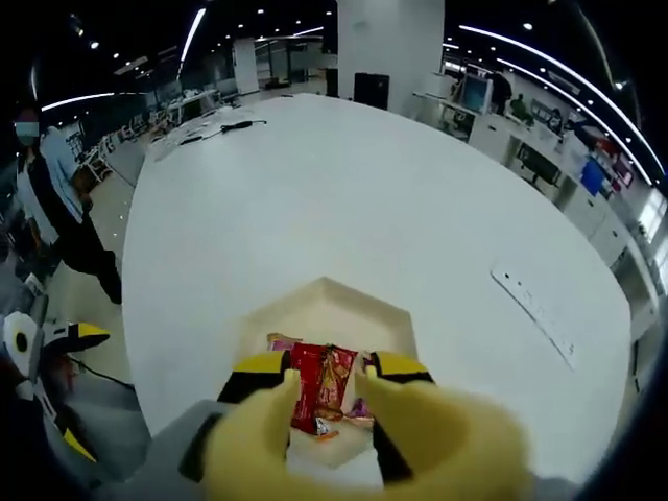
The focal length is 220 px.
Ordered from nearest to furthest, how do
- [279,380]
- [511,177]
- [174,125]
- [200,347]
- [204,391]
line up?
[279,380]
[204,391]
[200,347]
[511,177]
[174,125]

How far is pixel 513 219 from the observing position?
1.313 feet

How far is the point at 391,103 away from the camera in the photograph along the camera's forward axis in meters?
2.098

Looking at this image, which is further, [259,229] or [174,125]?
[174,125]

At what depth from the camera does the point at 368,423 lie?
0.556 feet

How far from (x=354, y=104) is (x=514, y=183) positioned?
0.899 m

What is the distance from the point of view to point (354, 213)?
0.390 meters

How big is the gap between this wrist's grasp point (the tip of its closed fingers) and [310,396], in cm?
10.7

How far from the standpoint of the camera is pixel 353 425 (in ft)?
0.570

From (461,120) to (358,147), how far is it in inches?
112.67

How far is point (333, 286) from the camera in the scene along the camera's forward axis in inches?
10.29

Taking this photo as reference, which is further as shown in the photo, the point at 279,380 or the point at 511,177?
the point at 511,177

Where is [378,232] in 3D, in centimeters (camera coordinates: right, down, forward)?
(7.7, -3.5, 36.1)

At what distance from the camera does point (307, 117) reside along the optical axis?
81.2 cm

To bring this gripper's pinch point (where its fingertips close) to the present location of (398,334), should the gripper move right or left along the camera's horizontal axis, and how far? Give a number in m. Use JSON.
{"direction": "right", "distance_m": 0.065}

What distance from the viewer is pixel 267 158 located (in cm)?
54.7

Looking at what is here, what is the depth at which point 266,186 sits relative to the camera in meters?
0.453

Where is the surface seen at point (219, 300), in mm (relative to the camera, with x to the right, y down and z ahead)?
(-159, 66, 277)

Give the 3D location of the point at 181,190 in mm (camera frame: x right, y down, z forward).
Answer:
(-401, -166, 467)

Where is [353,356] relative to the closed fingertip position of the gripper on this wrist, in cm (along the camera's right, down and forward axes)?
(1.1, 5.5, 8.8)

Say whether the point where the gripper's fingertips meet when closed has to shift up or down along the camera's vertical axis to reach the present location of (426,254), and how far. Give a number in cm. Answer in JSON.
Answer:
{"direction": "up", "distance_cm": 5.4}

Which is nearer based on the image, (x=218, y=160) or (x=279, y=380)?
(x=279, y=380)

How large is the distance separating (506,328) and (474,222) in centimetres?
23.0

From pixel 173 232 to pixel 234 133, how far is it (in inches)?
22.82

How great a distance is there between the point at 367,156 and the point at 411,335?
48.4 cm

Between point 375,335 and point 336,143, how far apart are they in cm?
56.0

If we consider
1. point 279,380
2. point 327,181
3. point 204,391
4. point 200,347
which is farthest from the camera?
point 327,181
